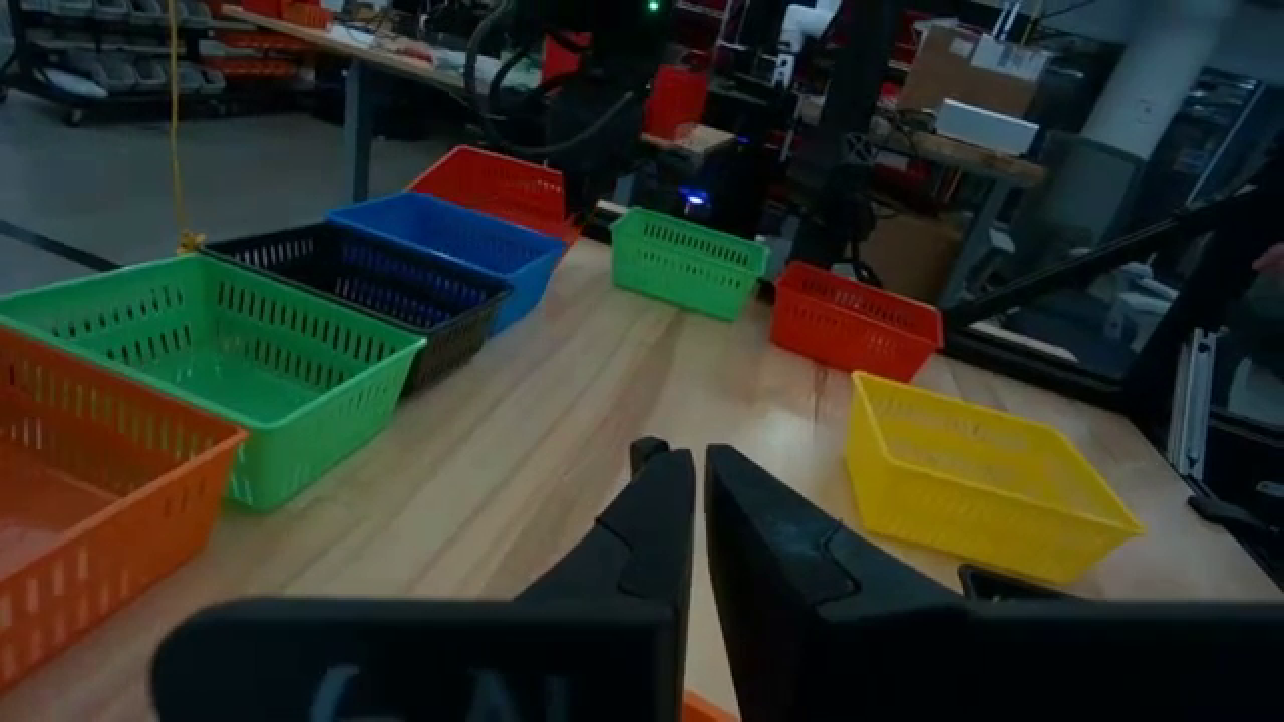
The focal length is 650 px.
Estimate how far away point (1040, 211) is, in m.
2.841
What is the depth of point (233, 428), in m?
0.253
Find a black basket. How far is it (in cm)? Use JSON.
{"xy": [422, 291], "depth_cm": 46.2}
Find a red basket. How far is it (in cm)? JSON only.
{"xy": [849, 323], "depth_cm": 59.7}
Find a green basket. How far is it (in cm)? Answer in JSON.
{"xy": [679, 261], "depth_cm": 64.2}
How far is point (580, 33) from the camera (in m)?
0.509
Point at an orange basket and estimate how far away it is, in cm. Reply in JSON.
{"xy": [117, 458], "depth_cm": 27.3}
